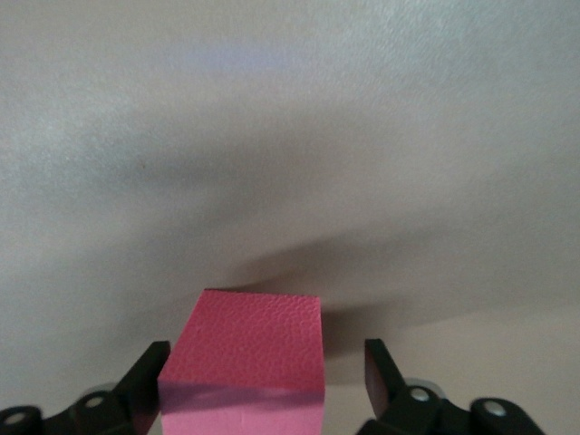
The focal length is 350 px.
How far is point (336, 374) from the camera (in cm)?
19.0
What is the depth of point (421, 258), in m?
0.164
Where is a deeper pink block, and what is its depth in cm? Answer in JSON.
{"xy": [242, 373], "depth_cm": 12.7}
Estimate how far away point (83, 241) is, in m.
0.169
